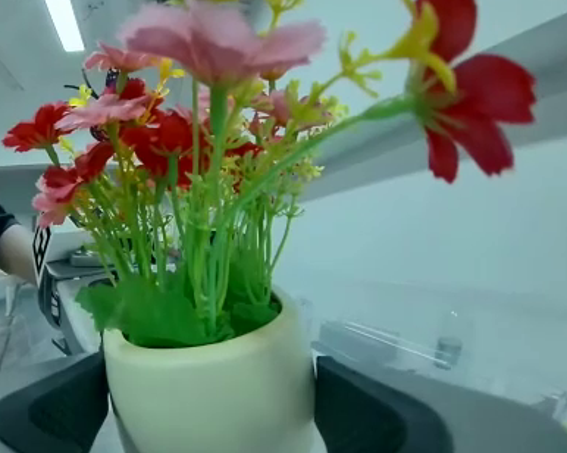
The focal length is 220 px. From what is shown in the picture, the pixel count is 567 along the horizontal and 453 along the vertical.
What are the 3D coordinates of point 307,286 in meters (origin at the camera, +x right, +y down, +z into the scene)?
(0.128, 0.293, 1.114)

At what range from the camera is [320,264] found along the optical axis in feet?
3.444

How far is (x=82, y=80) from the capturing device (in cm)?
185.1

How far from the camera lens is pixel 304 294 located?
112.3 cm

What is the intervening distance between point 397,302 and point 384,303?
0.052 meters

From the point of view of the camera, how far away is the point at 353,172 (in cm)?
92.6

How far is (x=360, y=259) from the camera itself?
856 millimetres

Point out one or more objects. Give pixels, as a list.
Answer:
- pot [209,412]

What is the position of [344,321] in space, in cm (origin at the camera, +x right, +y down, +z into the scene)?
(25.7, 36.7, 86.4)

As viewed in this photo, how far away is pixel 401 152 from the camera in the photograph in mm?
737

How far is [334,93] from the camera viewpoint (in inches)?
31.58

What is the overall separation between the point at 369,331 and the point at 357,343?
0.071 m

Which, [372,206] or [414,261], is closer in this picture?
[414,261]

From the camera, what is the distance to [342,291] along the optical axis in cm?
90.7

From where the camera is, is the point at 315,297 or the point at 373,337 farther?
the point at 315,297

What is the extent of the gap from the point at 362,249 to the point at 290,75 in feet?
2.974

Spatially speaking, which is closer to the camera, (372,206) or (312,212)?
(372,206)

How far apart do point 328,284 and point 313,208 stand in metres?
0.378
